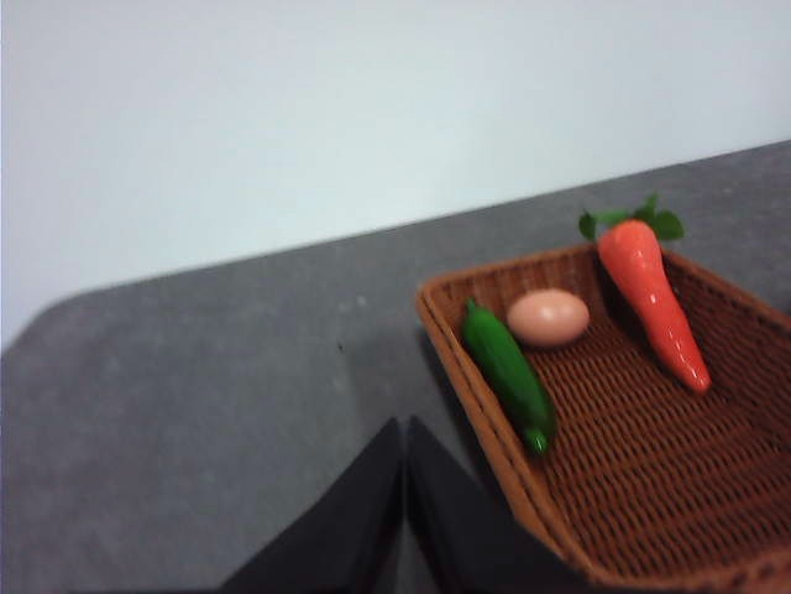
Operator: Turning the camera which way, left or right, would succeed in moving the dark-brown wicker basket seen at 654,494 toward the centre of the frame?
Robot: right
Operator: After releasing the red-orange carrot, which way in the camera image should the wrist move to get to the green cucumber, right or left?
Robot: left
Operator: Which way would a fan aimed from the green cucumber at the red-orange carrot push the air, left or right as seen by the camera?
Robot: right
